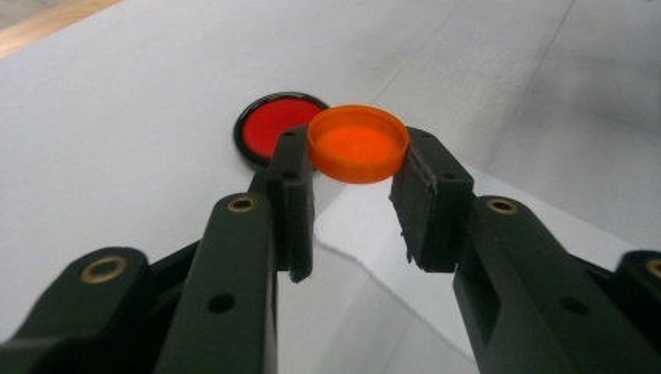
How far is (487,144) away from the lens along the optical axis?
0.747 feet

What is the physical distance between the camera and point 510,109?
24.7 cm

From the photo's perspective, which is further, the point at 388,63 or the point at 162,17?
the point at 162,17

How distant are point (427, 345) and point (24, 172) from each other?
0.264 metres

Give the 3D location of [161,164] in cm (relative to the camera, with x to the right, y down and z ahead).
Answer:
(-11.0, -1.5, 22.0)

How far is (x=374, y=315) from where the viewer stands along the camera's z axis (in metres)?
0.163

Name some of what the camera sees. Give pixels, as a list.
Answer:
- small orange cap (359,144)

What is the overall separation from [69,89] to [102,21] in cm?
10.5

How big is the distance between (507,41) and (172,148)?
294 millimetres

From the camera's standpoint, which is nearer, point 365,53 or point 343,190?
point 343,190

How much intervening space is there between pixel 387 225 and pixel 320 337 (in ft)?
0.229

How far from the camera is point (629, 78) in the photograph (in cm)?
26.8

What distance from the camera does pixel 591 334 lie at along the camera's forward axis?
0.145 ft

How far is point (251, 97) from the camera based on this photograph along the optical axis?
0.257 meters

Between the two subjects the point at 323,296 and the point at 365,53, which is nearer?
the point at 323,296

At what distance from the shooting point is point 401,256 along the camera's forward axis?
0.592 feet

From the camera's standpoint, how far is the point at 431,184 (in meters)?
0.080

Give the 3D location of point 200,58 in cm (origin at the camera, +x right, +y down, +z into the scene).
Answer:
(-11.2, -11.0, 28.8)
